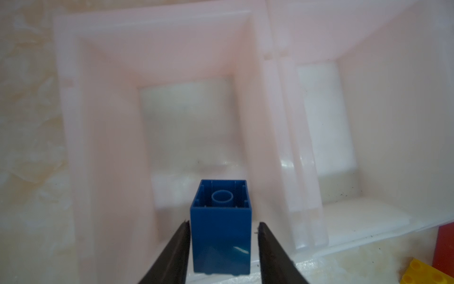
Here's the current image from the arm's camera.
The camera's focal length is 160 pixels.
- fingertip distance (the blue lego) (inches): 0.2
